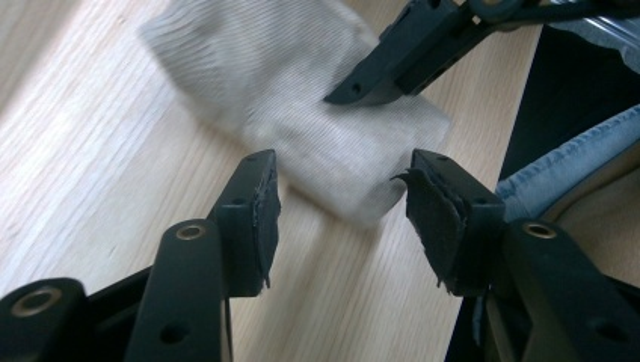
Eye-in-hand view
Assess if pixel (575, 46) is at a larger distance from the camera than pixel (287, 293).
Yes

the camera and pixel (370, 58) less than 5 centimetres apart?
No

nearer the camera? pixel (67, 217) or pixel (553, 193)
Pixel (67, 217)

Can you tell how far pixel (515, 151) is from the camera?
22.8 centimetres

